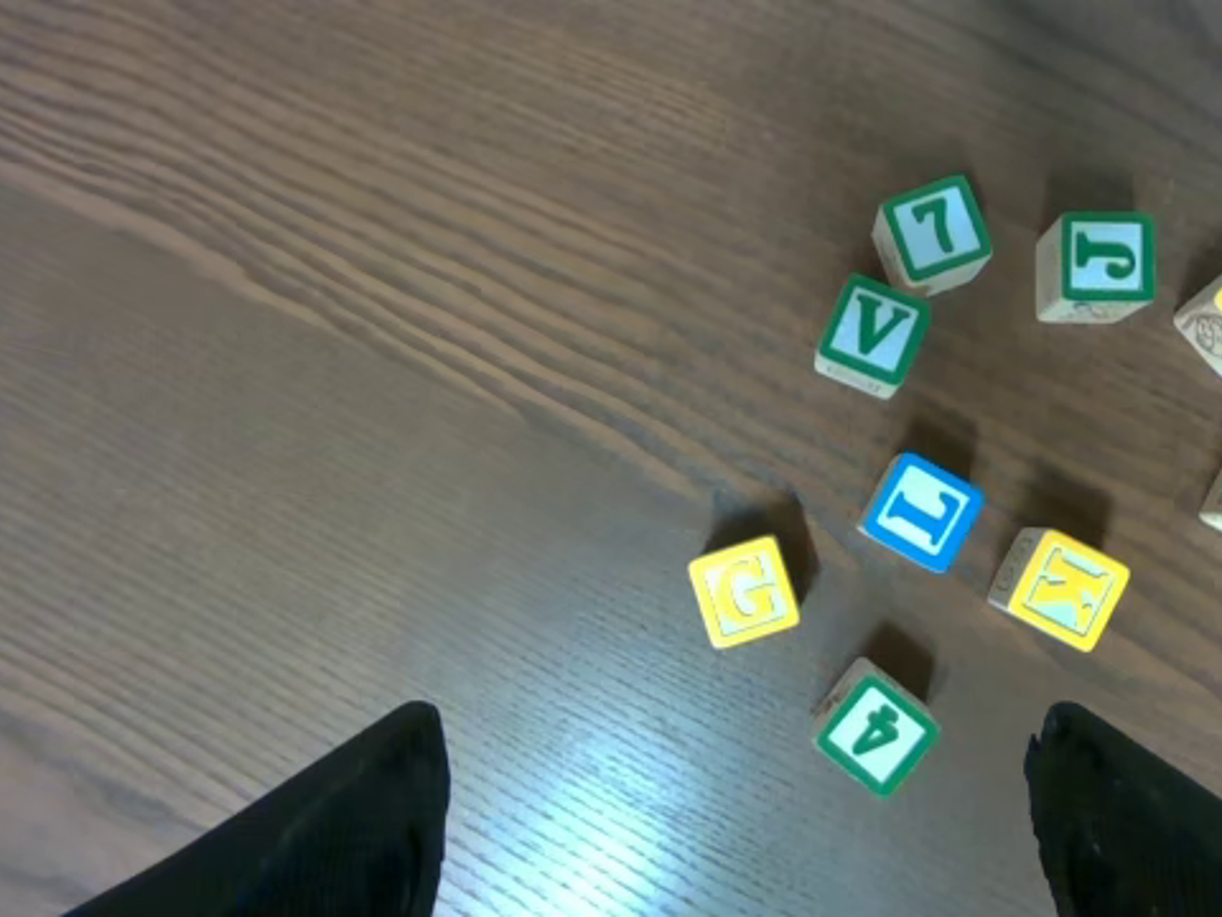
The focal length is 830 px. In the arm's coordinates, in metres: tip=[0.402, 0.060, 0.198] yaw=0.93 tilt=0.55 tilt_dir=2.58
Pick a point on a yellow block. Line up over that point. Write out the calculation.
Yellow block: pixel (739, 574)
Going straight down, the gripper lands at: (751, 612)
Gap right in the picture ≈ -0.004 m
Gap up in the picture ≈ 0.012 m
Picture right, in the arm's axes = (cos(yaw), sin(yaw)) = (cos(0.93), sin(0.93)) = (0.598, 0.802)
Picture up, in the arm's axes = (-sin(yaw), cos(yaw)) = (-0.802, 0.598)
Move = gap right × picture right + gap up × picture up = -0.004 × (0.598, 0.802) + 0.012 × (-0.802, 0.598) = (-0.012, 0.004) m
New position = tip + move = (0.402, 0.060) + (-0.012, 0.004) = (0.390, 0.064) m
Distance to move = √((-0.012)² + 0.004²) = 0.013 m
Already lined up (within 0.02 m)? 0.013 < 0.02, so yes
